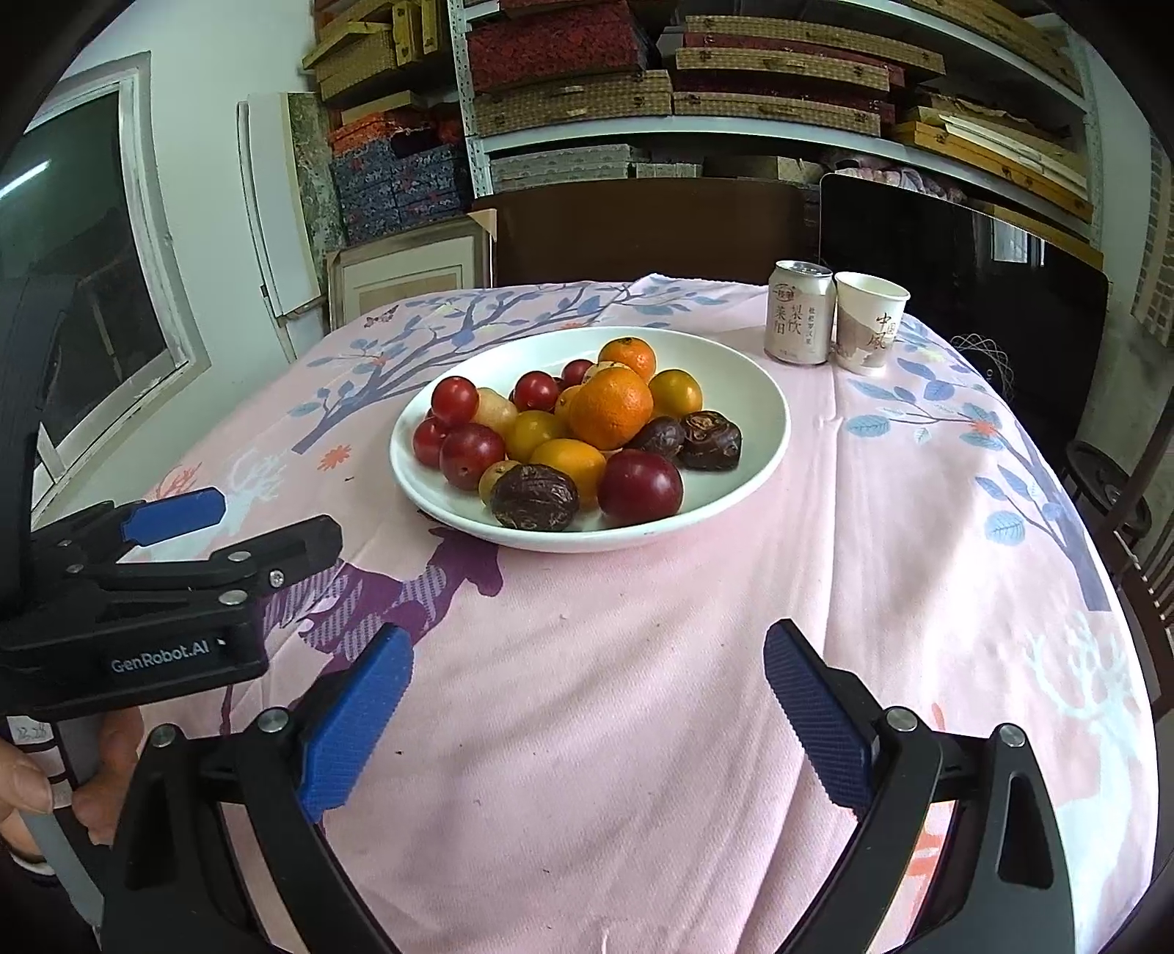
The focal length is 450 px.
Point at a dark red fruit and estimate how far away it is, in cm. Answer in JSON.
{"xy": [470, 448], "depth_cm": 24.5}
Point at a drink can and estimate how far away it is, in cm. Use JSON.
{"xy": [800, 303], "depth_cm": 33.5}
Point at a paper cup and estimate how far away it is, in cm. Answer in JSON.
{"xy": [870, 306], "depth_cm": 30.3}
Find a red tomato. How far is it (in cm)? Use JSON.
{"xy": [454, 398], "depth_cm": 24.9}
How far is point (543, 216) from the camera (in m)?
1.048
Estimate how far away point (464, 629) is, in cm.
20.3
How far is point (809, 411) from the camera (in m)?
0.313
